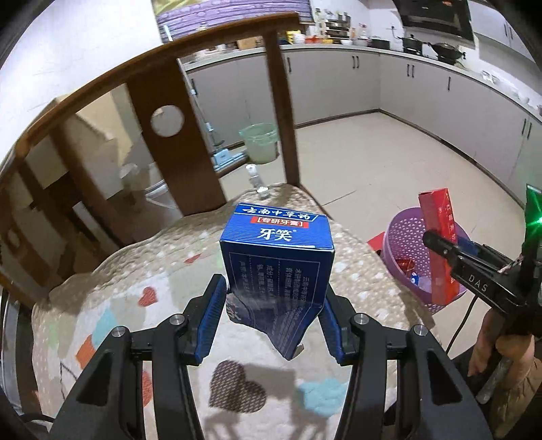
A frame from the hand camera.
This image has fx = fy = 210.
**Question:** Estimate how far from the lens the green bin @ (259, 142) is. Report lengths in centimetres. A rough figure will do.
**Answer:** About 124 cm

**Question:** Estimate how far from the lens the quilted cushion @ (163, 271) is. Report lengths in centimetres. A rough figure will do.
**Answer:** About 34 cm

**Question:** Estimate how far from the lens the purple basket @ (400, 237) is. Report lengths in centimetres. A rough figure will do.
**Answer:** About 41 cm

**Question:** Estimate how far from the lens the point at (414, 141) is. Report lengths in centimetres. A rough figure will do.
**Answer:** About 138 cm

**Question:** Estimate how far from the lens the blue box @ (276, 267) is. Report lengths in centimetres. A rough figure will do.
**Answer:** About 8 cm

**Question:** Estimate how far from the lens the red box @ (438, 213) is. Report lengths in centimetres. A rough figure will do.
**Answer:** About 17 cm

